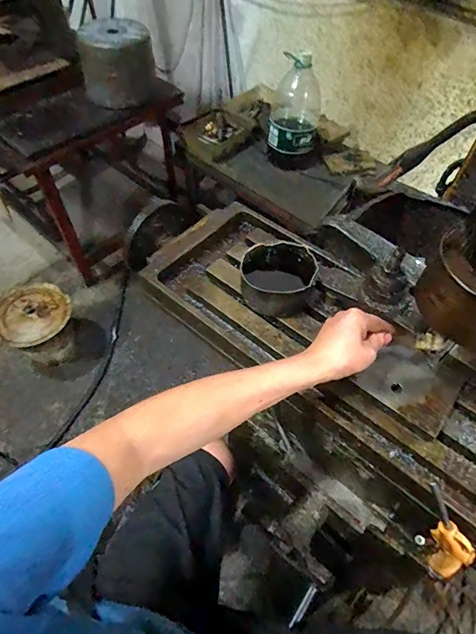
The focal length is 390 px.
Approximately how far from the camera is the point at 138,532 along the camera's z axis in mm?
570

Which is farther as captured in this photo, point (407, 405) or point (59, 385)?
point (59, 385)

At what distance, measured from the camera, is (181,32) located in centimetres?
182.2

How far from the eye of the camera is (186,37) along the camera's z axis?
184.9 cm

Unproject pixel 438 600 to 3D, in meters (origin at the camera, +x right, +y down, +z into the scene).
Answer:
(0.532, 0.753, 1.034)

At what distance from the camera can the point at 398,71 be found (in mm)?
1482

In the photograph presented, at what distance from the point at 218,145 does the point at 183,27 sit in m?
0.759

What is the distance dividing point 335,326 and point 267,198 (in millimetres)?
1142

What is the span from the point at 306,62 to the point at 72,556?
147.1 cm

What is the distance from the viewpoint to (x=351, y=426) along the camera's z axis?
48.1 centimetres

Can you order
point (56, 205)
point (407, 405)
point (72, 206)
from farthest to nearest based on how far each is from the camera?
point (72, 206) → point (56, 205) → point (407, 405)

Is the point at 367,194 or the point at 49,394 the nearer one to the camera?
the point at 367,194

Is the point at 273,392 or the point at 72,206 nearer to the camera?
the point at 273,392

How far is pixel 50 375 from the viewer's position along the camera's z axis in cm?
146.7

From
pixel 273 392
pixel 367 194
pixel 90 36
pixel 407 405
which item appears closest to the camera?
pixel 273 392

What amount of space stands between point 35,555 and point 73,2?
279.9 centimetres

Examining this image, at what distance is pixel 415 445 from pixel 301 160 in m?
1.247

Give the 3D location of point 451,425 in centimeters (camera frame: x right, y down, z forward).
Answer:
(26.6, 13.5, 48.5)

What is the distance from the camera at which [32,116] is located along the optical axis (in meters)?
1.249

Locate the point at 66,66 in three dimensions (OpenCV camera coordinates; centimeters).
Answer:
(-57.7, -84.5, 131.3)

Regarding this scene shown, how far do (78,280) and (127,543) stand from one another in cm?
133.7

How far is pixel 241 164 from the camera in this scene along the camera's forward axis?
1.459 metres

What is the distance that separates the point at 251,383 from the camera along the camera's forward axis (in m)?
0.397
